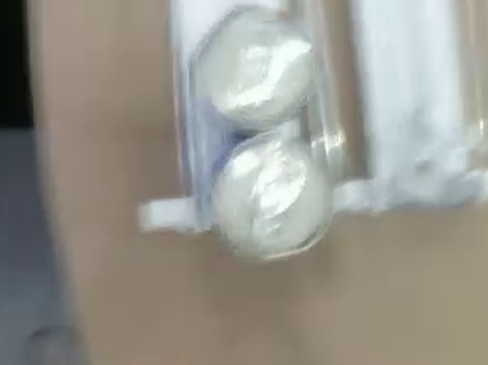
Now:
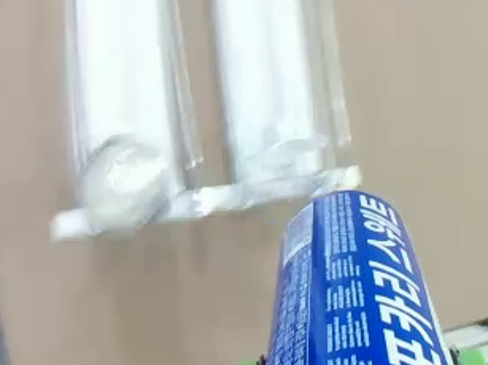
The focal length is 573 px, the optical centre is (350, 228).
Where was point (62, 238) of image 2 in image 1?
[156, 229]
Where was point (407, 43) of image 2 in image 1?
out of view
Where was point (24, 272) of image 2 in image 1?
[106, 268]
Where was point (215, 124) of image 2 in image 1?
[352, 103]
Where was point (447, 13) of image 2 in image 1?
out of view
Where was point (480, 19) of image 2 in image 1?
out of view
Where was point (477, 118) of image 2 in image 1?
out of view
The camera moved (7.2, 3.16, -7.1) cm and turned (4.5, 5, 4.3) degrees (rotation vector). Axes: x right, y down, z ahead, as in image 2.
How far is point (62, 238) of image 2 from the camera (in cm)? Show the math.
Same point in image 1: (156, 229)
Lens distortion: too large to triangulate
Estimated depth: about 41.3 cm
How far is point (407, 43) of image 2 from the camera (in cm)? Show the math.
Same point in image 1: out of view, so can't triangulate
Estimated depth: about 49.7 cm
